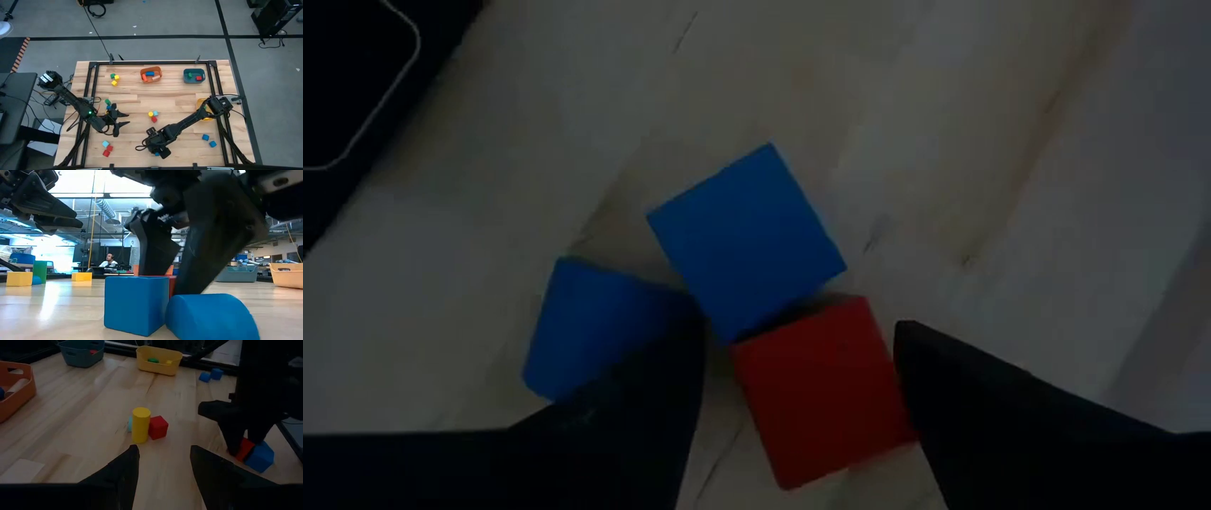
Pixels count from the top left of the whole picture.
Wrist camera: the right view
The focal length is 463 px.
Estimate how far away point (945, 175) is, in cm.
12.5
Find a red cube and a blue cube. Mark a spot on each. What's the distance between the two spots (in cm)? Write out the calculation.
Red cube: pixel (821, 383), depth ~ 9.2 cm
Blue cube: pixel (745, 242), depth ~ 9.6 cm
Gap in the image plane ~ 3.2 cm
Depth gap = 9.6 - 9.2 = 0.4 cm
Distance = sqrt(gap in the image plane**2 + depth gap**2) = sqrt(3.2**2 + 0.4**2) = 3.2 cm
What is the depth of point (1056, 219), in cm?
12.4
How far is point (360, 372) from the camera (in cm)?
12.5
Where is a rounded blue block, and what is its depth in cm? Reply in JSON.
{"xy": [595, 329], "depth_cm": 10.6}
